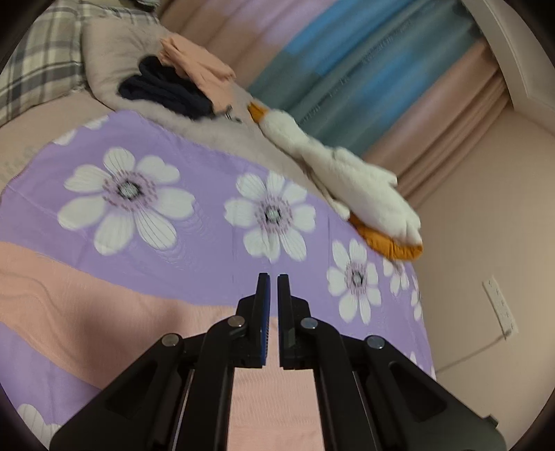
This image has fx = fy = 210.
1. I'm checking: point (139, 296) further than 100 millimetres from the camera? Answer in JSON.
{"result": true}
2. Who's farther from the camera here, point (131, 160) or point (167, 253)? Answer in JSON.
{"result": "point (131, 160)"}
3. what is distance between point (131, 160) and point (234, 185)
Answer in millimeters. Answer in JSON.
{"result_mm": 247}
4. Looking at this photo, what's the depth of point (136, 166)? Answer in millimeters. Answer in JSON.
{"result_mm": 338}
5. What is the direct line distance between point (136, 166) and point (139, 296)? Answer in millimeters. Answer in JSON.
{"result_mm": 259}
